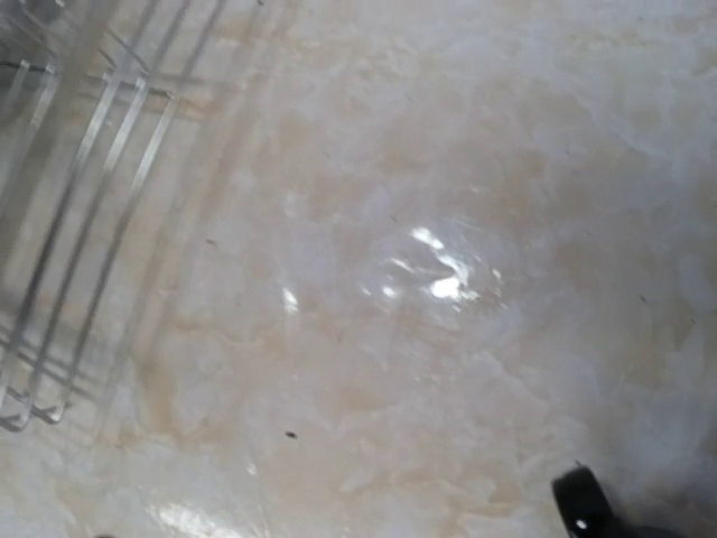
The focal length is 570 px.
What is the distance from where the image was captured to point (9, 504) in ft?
1.050

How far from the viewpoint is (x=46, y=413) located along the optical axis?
12.67 inches

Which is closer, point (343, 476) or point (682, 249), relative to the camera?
point (682, 249)

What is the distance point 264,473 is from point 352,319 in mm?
87

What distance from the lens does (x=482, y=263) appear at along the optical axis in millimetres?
255

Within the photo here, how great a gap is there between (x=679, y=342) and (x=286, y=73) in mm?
242

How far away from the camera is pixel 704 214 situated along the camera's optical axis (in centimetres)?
22.7

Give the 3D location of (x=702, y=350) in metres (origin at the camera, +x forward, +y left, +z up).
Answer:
(0.217, -0.147, -0.034)

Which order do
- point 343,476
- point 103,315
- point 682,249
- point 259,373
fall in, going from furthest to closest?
point 103,315 > point 259,373 > point 343,476 > point 682,249

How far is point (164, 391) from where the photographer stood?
0.296m

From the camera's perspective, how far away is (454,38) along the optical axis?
28.2 cm

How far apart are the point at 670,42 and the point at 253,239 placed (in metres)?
0.232

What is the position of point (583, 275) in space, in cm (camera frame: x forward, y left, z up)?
(24.0, -10.1, -0.3)

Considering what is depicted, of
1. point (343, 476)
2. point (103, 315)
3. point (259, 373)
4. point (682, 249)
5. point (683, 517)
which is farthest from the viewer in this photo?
point (103, 315)

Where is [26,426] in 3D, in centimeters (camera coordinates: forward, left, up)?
(32.6, 20.7, -9.9)

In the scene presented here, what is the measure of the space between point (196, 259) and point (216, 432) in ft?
0.304

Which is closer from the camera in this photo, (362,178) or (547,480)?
(547,480)

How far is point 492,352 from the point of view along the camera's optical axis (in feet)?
0.808

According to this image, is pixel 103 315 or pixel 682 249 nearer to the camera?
pixel 682 249

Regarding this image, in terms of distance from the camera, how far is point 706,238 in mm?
225

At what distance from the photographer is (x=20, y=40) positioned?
40.4 cm

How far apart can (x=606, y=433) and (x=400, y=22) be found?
0.228m

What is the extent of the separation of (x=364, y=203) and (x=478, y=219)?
0.057 meters
